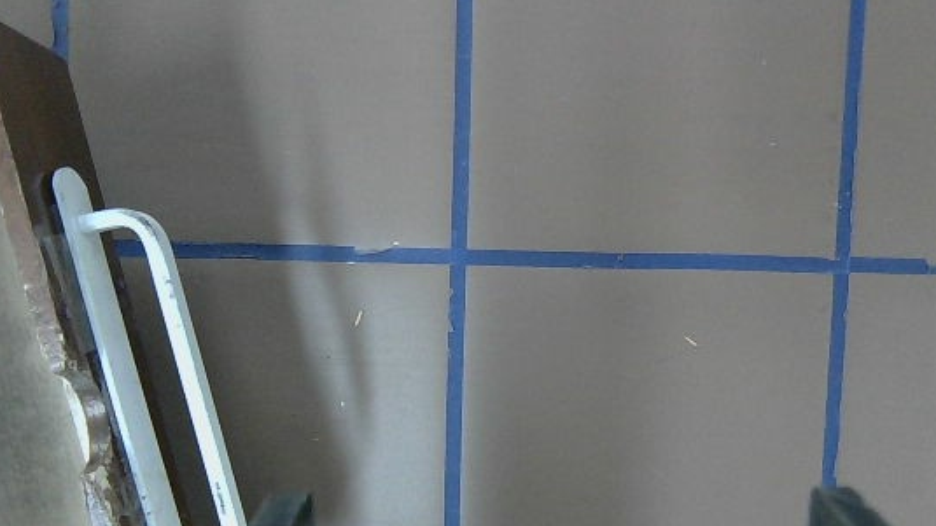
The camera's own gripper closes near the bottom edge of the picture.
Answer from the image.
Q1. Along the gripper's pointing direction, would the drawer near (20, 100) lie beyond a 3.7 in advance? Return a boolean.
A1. true

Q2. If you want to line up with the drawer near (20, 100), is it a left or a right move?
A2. left

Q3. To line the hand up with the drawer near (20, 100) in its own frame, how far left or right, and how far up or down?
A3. left by 8.2 in / up by 3.4 in

